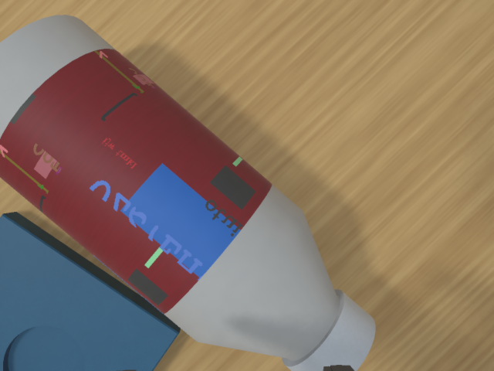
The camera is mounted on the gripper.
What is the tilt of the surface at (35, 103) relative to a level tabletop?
1 degree
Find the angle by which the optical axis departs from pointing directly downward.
2 degrees
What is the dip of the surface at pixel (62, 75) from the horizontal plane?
24 degrees
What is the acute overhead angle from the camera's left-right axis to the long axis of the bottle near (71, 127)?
41 degrees
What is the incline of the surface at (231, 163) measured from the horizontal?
60 degrees
